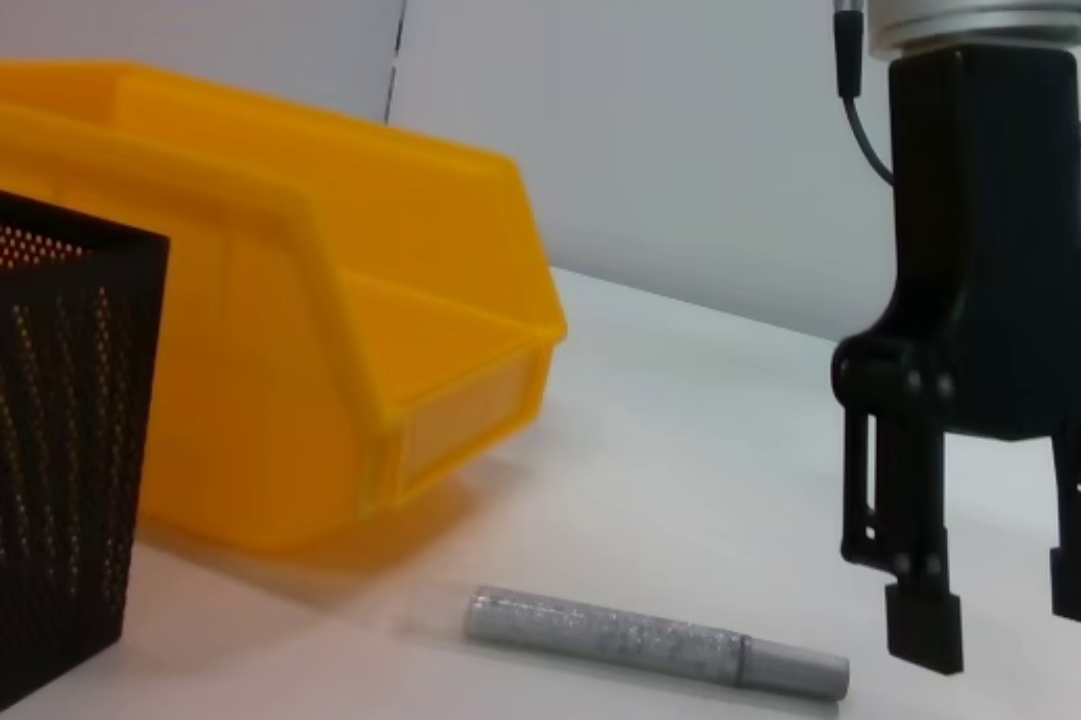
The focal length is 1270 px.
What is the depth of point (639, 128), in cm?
86.4
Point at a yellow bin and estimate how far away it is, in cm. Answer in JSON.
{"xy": [349, 220], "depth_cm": 50.2}
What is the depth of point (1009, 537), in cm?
53.5
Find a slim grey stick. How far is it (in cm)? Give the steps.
Position in the image: (712, 656)
Opposite edges: (467, 610), (849, 680)
Apparent size = √((849 - 467)² + (680 - 610)²) = 388 px
True size ≈ 11.3 cm
Distance = focal length · true size / apparent size = 1270 · 11.3 / 388 = 37.0 cm
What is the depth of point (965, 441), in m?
0.652
